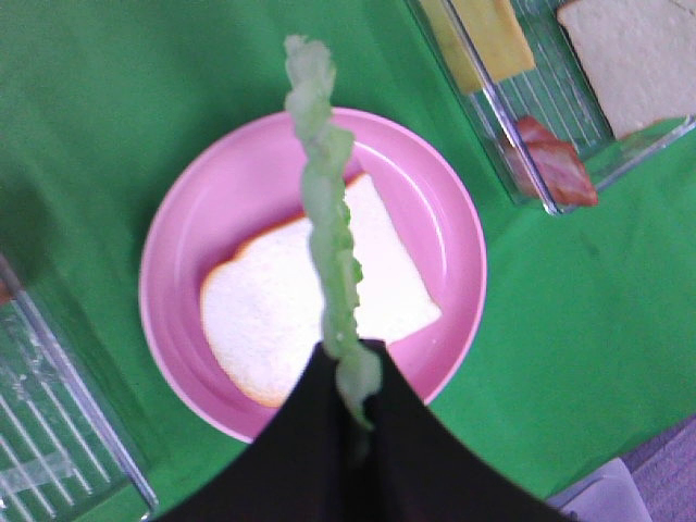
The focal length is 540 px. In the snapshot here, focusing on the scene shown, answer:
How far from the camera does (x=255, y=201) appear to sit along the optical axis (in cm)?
33.0

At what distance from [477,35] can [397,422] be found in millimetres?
281

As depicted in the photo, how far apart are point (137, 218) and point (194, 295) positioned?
0.056m

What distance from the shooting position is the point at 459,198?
343 mm

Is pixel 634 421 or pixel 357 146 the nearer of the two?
pixel 357 146

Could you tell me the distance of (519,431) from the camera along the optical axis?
39.3 centimetres

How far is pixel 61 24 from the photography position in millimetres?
306

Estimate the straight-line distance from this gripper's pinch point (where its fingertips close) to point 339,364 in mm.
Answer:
19

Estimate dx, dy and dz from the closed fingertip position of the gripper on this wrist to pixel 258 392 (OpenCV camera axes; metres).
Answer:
(-0.051, 0.059, 0.194)

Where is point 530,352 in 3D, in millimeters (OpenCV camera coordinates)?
(134, 84, 393)

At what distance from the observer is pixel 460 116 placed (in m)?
0.373

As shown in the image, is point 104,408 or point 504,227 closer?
point 104,408

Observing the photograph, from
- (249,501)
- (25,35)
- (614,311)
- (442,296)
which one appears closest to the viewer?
(249,501)

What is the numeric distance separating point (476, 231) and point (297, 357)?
13.8 centimetres

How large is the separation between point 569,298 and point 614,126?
0.131m

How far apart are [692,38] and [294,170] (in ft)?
0.822

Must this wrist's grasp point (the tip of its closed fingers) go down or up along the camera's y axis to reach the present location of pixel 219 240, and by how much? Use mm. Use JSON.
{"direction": "up", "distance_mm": 29}

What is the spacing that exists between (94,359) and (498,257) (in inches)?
10.63

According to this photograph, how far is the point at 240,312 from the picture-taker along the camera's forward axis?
30.9 centimetres

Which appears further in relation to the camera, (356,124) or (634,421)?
(634,421)

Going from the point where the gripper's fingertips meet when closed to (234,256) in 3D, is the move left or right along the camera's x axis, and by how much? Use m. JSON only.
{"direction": "left", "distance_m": 0.065}

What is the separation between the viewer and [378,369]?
0.101 m

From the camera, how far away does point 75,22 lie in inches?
12.12

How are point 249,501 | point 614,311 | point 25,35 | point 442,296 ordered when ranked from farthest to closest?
point 614,311 > point 442,296 > point 25,35 > point 249,501

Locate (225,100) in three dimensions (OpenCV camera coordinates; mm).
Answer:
(-74, -84, 330)

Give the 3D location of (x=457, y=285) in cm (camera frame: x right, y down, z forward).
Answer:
(7.4, 3.2, 35.8)

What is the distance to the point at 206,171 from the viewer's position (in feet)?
0.998
